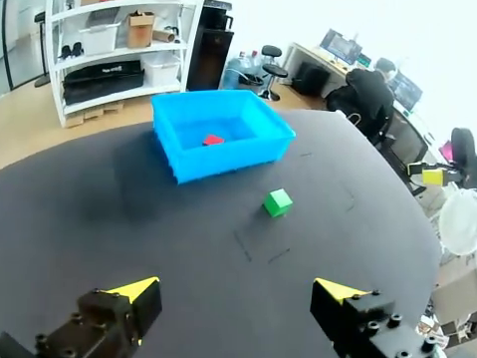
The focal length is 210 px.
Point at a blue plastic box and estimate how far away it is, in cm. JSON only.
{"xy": [180, 111], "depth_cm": 37.4}
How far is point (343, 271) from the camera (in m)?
0.308
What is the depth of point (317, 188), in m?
0.405
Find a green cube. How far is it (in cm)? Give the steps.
Position in the image: (278, 202)
Endpoints: (266, 210), (288, 195)
Size in pixels = sqrt((288 - 266)**2 + (210 - 195)**2) = 27 px
Actual size ~ 4.1 cm
Depth = focal length * actual size / size in pixels = 210 * 4.1 / 27 = 31.9 cm
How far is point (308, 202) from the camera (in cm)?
37.4
